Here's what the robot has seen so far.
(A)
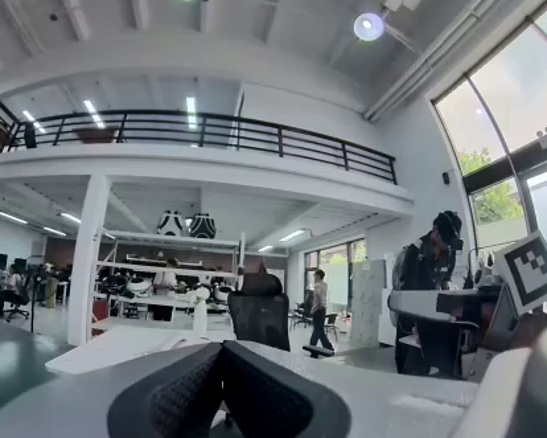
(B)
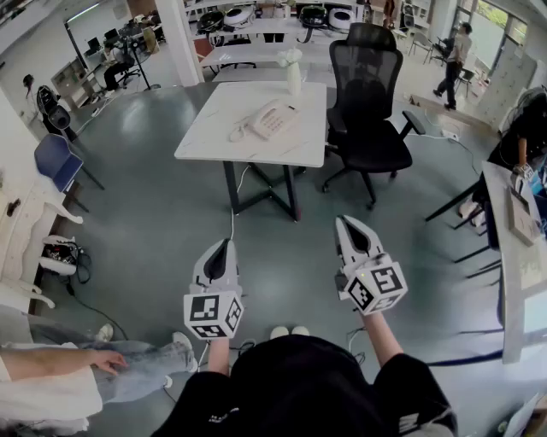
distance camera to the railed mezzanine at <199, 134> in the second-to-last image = 2.9 meters.
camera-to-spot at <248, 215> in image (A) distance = 4.4 meters.
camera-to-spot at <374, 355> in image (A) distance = 2.8 meters.
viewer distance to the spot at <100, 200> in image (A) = 2.0 meters.
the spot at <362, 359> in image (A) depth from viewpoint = 2.7 meters.
